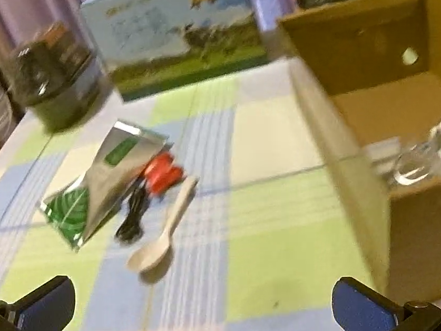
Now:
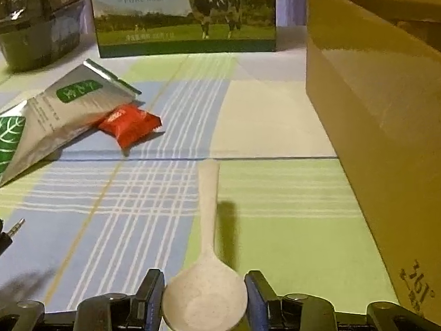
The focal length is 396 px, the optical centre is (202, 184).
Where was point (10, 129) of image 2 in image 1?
[79, 199]
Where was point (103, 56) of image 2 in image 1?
[125, 101]
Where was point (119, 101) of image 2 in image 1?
[153, 151]
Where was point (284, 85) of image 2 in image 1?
[278, 102]
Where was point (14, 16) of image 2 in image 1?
[41, 90]
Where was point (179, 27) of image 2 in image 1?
[183, 63]
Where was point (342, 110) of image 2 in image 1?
[319, 135]
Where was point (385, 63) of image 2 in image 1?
[329, 121]
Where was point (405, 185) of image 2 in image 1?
[355, 203]
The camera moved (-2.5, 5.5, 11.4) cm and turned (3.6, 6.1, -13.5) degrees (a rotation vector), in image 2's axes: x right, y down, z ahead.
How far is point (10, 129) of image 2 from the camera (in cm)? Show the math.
Match in image 1: (79, 199)
Lens distortion: too large to triangulate
Depth by eye ≈ 33.1 cm
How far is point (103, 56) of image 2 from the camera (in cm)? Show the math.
Match in image 1: (125, 101)
Lens distortion: too large to triangulate
Depth by eye ≈ 58.4 cm
